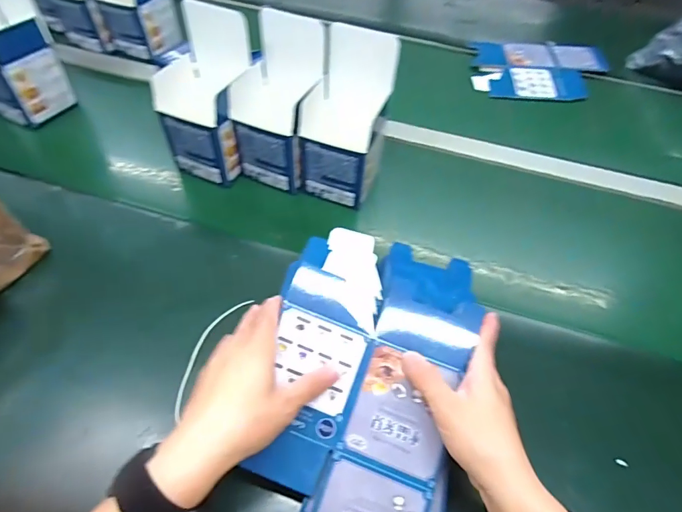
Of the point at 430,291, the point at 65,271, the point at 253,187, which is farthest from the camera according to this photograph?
the point at 253,187

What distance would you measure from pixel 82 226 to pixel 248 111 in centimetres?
24.5

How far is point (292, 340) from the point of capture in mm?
339

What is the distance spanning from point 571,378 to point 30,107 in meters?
0.733

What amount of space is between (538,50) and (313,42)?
1.561 feet

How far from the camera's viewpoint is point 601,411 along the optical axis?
38.6cm

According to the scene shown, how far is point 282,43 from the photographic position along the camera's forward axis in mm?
482

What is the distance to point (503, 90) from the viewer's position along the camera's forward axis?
688mm

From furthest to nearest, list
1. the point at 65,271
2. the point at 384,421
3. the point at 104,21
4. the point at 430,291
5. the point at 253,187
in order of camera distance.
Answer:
the point at 104,21
the point at 253,187
the point at 65,271
the point at 430,291
the point at 384,421

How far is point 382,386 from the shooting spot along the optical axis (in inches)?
13.17

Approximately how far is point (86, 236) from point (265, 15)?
0.321m

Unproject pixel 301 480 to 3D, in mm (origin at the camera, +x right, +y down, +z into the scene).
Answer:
(-30, 171, 318)

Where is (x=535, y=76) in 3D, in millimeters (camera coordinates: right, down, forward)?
(325, -299, 698)

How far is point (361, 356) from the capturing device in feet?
1.118

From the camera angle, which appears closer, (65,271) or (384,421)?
(384,421)

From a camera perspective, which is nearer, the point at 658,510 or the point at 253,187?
the point at 658,510

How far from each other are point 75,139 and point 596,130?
0.854 m

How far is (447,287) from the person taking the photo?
0.390 meters

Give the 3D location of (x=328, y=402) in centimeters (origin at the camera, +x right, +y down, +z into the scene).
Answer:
(-1.0, 11.5, 32.9)

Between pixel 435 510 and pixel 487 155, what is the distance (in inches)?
18.34

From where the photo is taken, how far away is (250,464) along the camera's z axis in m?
0.316

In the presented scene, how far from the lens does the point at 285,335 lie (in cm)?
33.9

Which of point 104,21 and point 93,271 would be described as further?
point 104,21
